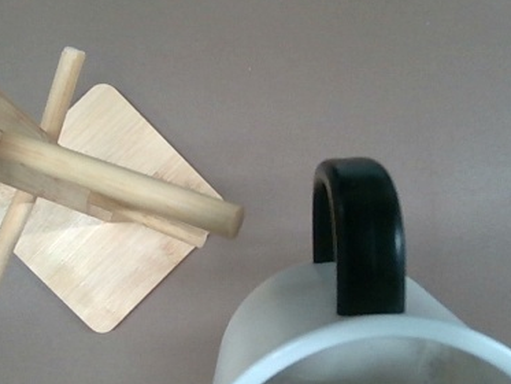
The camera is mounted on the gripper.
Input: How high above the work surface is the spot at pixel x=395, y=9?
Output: 0.0 cm.
